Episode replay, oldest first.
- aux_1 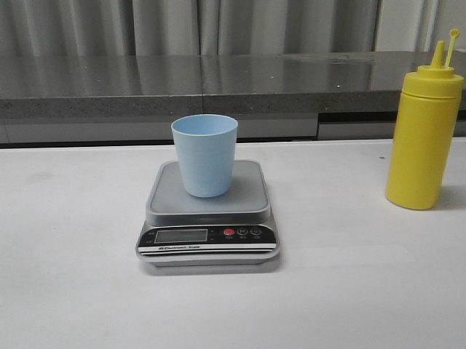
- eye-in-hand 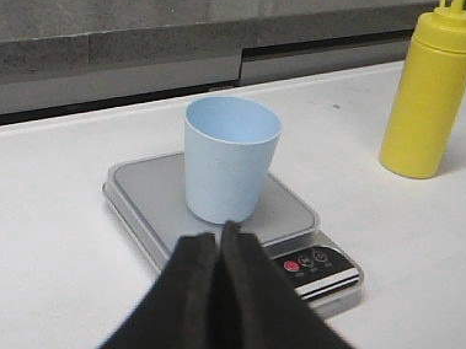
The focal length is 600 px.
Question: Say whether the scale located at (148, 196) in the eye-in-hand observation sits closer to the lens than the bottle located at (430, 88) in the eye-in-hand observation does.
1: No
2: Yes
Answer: 2: Yes

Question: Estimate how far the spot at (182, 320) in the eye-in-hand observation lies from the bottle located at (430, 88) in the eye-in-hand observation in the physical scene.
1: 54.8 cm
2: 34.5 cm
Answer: 1: 54.8 cm

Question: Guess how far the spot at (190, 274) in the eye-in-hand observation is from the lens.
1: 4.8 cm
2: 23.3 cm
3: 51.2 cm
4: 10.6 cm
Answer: 4: 10.6 cm

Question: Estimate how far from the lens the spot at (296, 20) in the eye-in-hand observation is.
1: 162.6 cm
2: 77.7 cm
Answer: 2: 77.7 cm

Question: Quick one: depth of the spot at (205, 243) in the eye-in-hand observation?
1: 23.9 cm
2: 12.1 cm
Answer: 2: 12.1 cm

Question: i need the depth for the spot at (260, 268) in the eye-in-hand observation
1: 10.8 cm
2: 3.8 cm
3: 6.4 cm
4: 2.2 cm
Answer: 1: 10.8 cm

